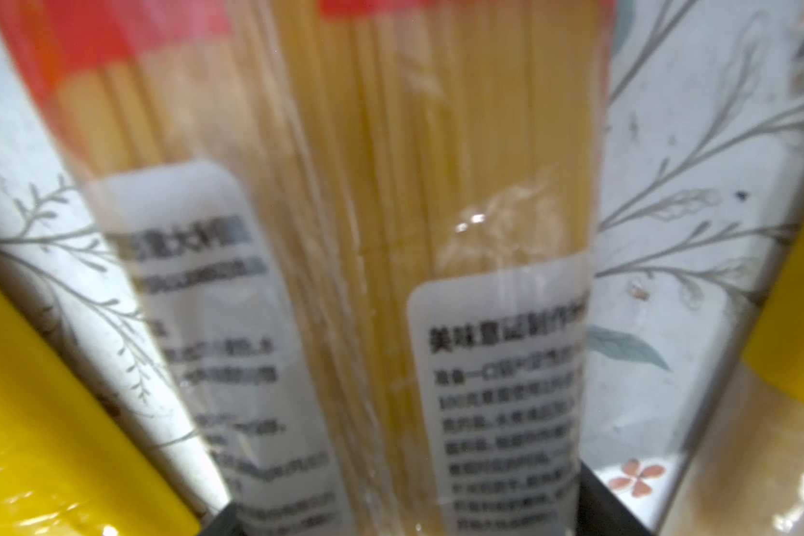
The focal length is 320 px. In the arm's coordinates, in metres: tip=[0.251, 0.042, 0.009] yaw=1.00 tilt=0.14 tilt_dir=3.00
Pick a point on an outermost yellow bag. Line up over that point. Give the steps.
Outermost yellow bag: pixel (82, 512)
Where the gripper would land: (423, 458)
Error right in the image ≈ -0.085 m
Error up in the image ≈ 0.000 m
Image right, in the arm's axes = (cos(yaw), sin(yaw)) = (cos(1.00), sin(1.00)) = (0.540, 0.841)
Image up, in the arm's axes = (-sin(yaw), cos(yaw)) = (-0.841, 0.540)
Move = error right × image right + error up × image up = -0.085 × (0.540, 0.841) + 0.000 × (-0.841, 0.540) = (-0.046, -0.071) m
Goal = tip + move = (0.251, 0.042) + (-0.046, -0.071) = (0.205, -0.029) m
Length of the move = √((-0.046)² + (-0.071)²) = 0.085 m
Lined up to begin with (within 0.02 m)? 0.085 ≥ 0.02, so no
